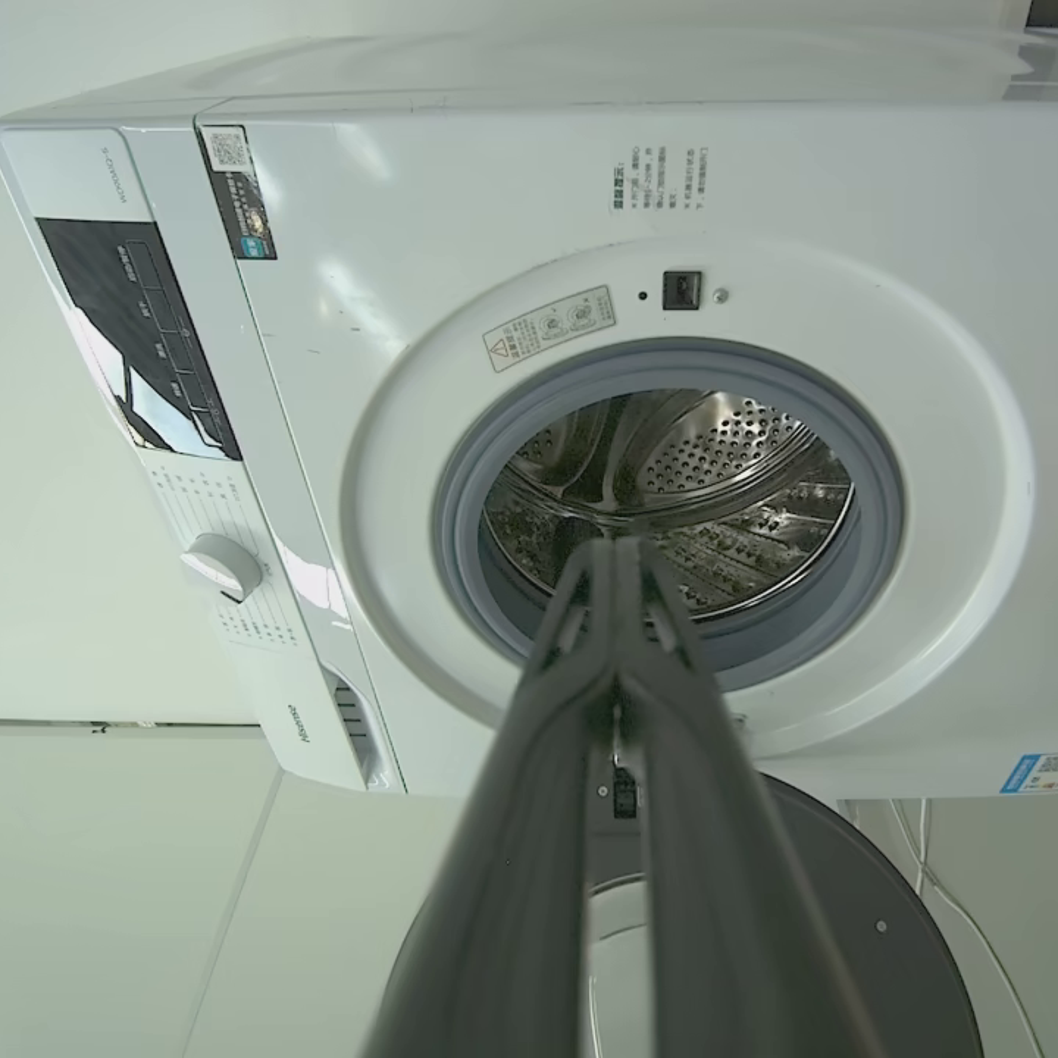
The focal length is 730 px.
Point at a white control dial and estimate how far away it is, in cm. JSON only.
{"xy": [216, 556], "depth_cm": 52.7}
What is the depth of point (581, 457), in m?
0.89
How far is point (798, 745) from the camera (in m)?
0.67
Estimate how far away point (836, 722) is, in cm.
65.5
